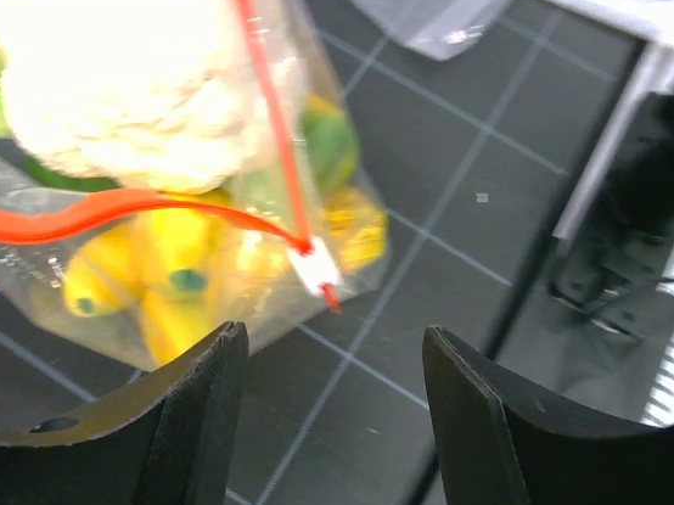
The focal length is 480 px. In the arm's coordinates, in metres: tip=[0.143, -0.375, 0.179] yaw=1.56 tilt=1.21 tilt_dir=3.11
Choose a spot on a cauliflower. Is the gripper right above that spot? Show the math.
Cauliflower: pixel (129, 84)
Where the gripper would land: (322, 394)
Error right in the image: about -0.071 m
Error up in the image: about 0.084 m
Image right, in the arm's axes = (cos(yaw), sin(yaw)) = (cos(1.56), sin(1.56)) = (0.011, 1.000)
Image up, in the arm's axes = (-sin(yaw), cos(yaw)) = (-1.000, 0.011)
Move = error right * image right + error up * image up = -0.071 * (0.011, 1.000) + 0.084 * (-1.000, 0.011) = (-0.085, -0.070) m
New position = tip + move = (0.143, -0.375) + (-0.085, -0.070) = (0.058, -0.445) m
Length of the move = sqrt((-0.085)^2 + (-0.070)^2) = 0.110 m
Lined up (within 0.02 m)? 0.110 >= 0.02, so no
